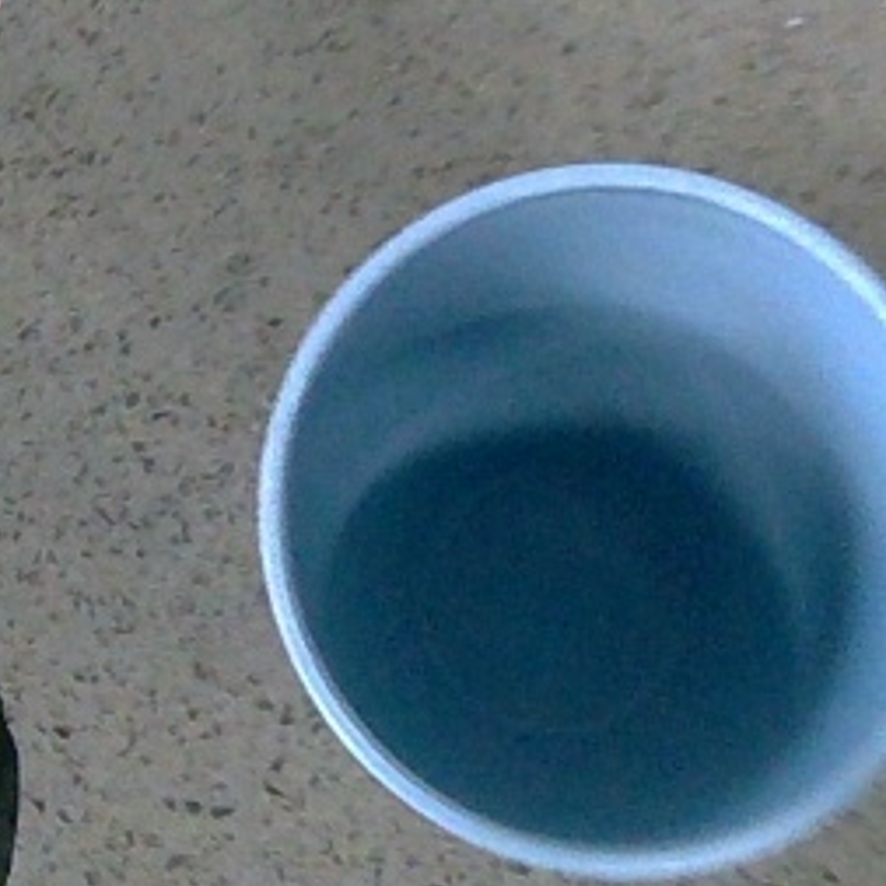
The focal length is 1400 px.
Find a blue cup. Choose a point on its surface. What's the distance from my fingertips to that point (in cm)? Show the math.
Where the fingertips would meet: at (573, 749), depth ~ 10.2 cm
Blue cup: at (618, 495), depth ~ 25.1 cm
Ahead = object depth - fingertip depth = 25.1 - 10.2 = 14.9 cm
Right of the fingertips ~ 2.1 cm
Down from the fingertips ~ -1.4 cm
Distance = sqrt(ahead**2 + right**2 + down**2) = sqrt(14.9**2 + 2.1**2 + (-1.4)**2) = 15.1 cm
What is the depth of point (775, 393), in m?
0.191
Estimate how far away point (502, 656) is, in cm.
24.5
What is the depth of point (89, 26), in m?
0.280
